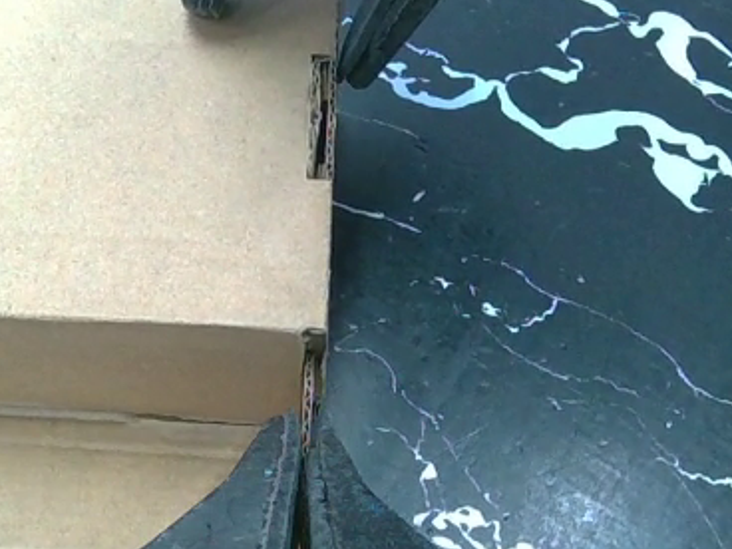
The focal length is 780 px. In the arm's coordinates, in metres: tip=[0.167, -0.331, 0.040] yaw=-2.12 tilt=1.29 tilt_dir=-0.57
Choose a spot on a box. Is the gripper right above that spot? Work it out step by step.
Box: at (10, 201)
Going straight down, the gripper lands at: (297, 483)
Offset right in the picture ≈ -0.054 m
Offset up in the picture ≈ 0.038 m
Picture right, in the arm's axes = (cos(yaw), sin(yaw)) = (cos(-2.12), sin(-2.12)) = (-0.522, -0.853)
Picture up, in the arm's axes = (-sin(yaw), cos(yaw)) = (0.853, -0.522)
Move = offset right * picture right + offset up * picture up = -0.054 * (-0.522, -0.853) + 0.038 * (0.853, -0.522) = (0.061, 0.026) m
New position = tip + move = (0.167, -0.331) + (0.061, 0.026) = (0.228, -0.305) m
Distance to move = sqrt(0.061^2 + 0.026^2) = 0.066 m
Lined up (within 0.02 m)? 0.066 >= 0.02, so no
